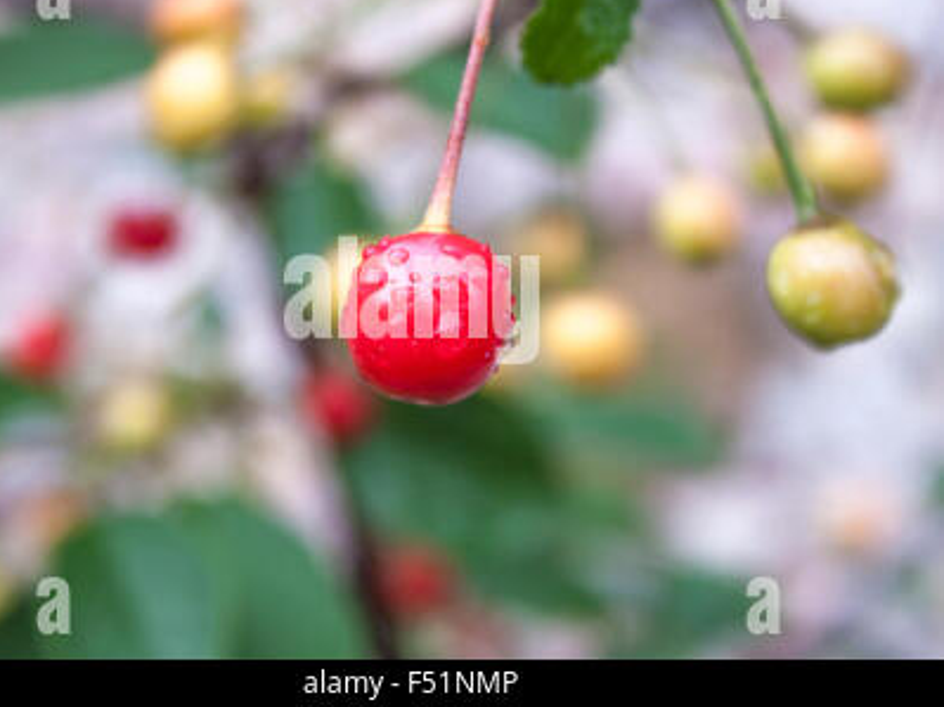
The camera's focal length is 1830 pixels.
Prompt: What's the depth to the green unripe cherry at [831, 282]? Round it.
Response: 20 cm

Prompt: What's the camera's distance to the red cherry at [429, 315]? Round it.
Response: 18 cm

Prompt: In this picture, how far from the camera is the spot at pixel [185, 578]? Round it.
Response: 27 cm

